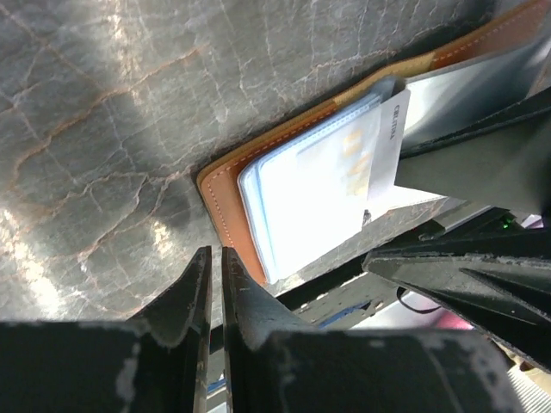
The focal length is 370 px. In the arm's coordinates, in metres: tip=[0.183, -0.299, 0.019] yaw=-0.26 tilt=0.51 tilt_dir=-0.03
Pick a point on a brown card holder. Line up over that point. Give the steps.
Brown card holder: pixel (510, 29)
Going straight down, the gripper lands at: (201, 233)
Gap right in the image ≈ 0.147 m
Gap up in the image ≈ 0.062 m
Image right, in the arm's axes = (cos(yaw), sin(yaw)) = (cos(-0.26), sin(-0.26)) = (0.966, -0.257)
Image up, in the arm's axes = (-sin(yaw), cos(yaw)) = (0.257, 0.966)
Move = gap right × image right + gap up × image up = 0.147 × (0.966, -0.257) + 0.062 × (0.257, 0.966) = (0.158, 0.022) m
Goal = tip + move = (0.183, -0.299) + (0.158, 0.022) = (0.341, -0.277) m
Length of the move = √(0.158² + 0.022²) = 0.160 m
Already lined up (within 0.02 m)? 0.160 ≥ 0.02, so no
